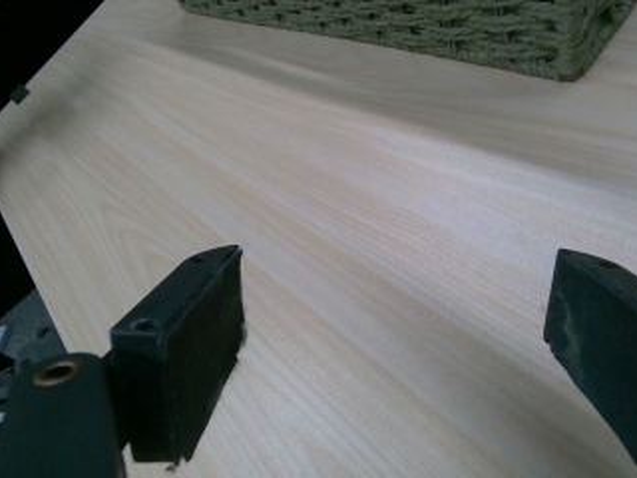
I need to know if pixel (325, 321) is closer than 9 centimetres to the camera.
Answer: Nope
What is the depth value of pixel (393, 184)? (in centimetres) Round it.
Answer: Approx. 19 centimetres
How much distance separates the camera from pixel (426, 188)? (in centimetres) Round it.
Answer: Approx. 18 centimetres
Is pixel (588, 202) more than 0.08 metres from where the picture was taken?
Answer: Yep
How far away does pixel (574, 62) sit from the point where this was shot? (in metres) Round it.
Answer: Approx. 0.16 metres
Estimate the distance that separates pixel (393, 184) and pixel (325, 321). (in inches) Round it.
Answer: Approx. 3 inches
